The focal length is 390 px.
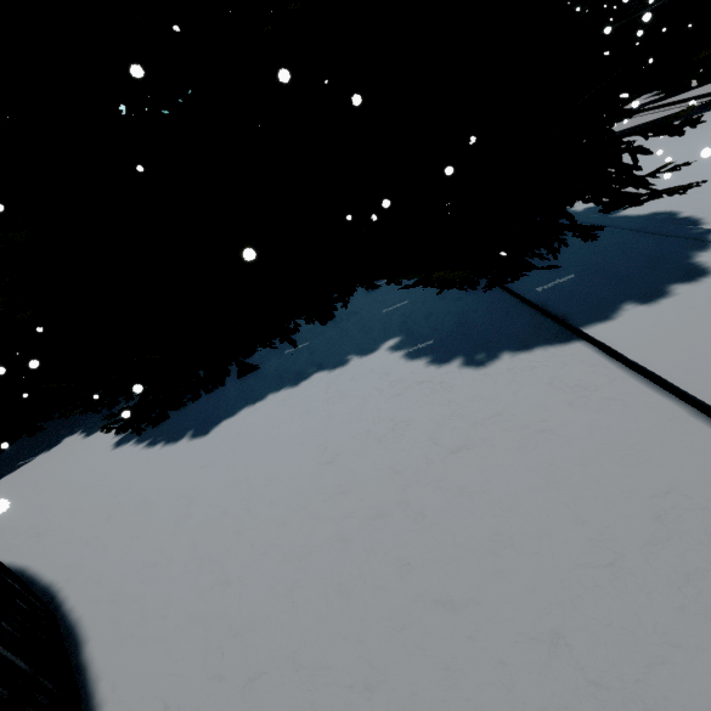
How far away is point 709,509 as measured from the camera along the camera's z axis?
2.67 meters

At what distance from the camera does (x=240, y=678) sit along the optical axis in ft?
10.0

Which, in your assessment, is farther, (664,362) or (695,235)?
(695,235)

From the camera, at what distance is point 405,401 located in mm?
5442

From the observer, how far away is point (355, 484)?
4.40 meters

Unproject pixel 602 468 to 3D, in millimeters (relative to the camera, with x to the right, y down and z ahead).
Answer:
(2127, 971, 3283)

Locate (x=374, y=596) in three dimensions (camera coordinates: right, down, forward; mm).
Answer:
(166, 1952, 3168)

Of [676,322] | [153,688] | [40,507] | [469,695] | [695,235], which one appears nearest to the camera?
[469,695]

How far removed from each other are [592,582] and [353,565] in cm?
189

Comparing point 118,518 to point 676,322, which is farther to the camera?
point 118,518

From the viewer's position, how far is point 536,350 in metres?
5.20

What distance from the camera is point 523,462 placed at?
369 centimetres

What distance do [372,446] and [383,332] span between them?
3.58 metres

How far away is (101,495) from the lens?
6846 mm

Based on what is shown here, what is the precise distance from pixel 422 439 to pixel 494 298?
3835mm

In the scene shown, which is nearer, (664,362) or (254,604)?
(254,604)

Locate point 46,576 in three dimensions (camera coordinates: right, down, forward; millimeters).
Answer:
(-4130, 2968, 5382)

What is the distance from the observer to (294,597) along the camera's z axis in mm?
3470

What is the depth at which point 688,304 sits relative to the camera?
4461 millimetres

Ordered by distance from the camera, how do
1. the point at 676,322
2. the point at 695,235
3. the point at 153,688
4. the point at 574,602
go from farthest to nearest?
the point at 695,235
the point at 676,322
the point at 153,688
the point at 574,602

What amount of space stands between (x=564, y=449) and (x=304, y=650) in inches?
111

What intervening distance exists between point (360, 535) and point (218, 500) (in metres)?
2.39

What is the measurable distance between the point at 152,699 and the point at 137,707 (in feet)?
0.42
